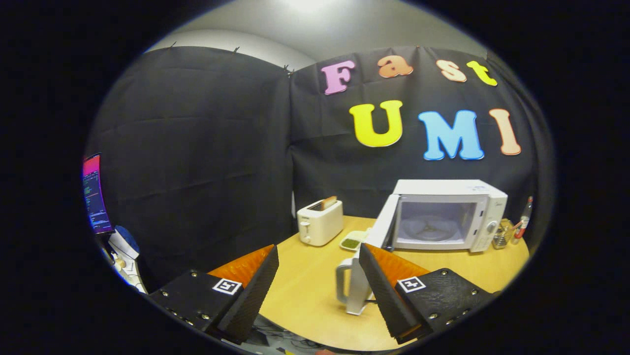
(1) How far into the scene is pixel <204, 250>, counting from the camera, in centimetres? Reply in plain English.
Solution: The z-distance from the camera to pixel <204, 250> is 60.6 centimetres.
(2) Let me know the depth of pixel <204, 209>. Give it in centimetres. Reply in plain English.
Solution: The estimated depth of pixel <204, 209> from the camera is 63.9 centimetres.
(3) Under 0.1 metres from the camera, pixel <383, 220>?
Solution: No.
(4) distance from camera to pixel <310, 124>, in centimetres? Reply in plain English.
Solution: Pixel <310, 124> lies at roughly 102.2 centimetres from the camera.
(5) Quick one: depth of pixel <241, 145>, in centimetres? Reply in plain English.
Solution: The z-distance from the camera to pixel <241, 145> is 79.4 centimetres.
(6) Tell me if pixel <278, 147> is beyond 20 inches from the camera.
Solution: Yes.
